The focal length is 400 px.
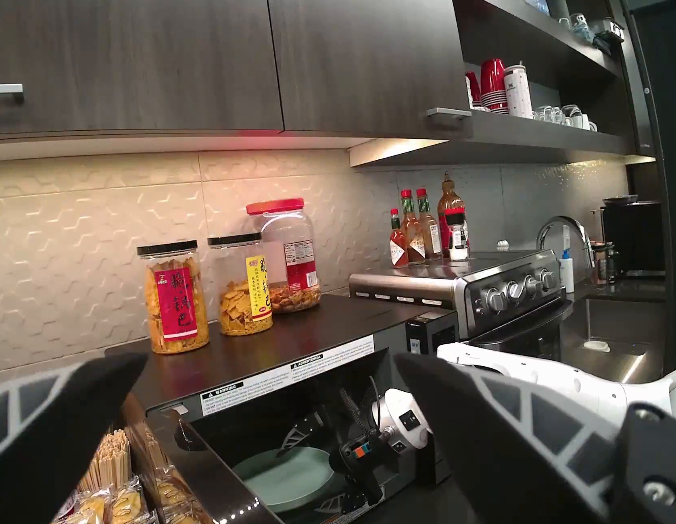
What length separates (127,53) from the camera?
1.250 ft

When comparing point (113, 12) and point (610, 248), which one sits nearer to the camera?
point (113, 12)

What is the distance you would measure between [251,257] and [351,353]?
230mm

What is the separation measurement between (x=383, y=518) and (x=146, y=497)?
371mm

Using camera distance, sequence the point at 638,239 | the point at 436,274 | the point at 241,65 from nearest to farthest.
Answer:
the point at 241,65 → the point at 436,274 → the point at 638,239

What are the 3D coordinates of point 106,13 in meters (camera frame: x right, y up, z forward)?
(-0.246, 0.276, 0.364)

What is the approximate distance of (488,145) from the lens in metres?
0.993

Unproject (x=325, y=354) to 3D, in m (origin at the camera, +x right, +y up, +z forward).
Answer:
(-0.014, -0.129, 0.550)

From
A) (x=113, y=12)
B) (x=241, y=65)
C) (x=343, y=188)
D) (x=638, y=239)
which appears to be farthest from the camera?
(x=638, y=239)

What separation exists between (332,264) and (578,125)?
1129 millimetres

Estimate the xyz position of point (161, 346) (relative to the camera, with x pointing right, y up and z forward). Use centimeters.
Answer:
(-27.0, -13.4, 57.5)

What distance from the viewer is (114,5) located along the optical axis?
0.368 meters

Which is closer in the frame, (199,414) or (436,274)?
(199,414)

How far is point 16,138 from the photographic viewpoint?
0.328 meters

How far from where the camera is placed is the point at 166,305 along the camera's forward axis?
56.8cm

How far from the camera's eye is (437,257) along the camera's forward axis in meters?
0.982

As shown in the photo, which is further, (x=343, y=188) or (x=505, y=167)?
(x=505, y=167)

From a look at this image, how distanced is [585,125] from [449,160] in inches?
28.11

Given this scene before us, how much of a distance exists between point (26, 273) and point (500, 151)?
3.916 feet

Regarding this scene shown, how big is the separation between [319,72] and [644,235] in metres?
2.000

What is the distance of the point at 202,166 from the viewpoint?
0.797 meters

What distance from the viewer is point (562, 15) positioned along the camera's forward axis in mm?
1379

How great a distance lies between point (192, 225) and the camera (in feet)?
2.569
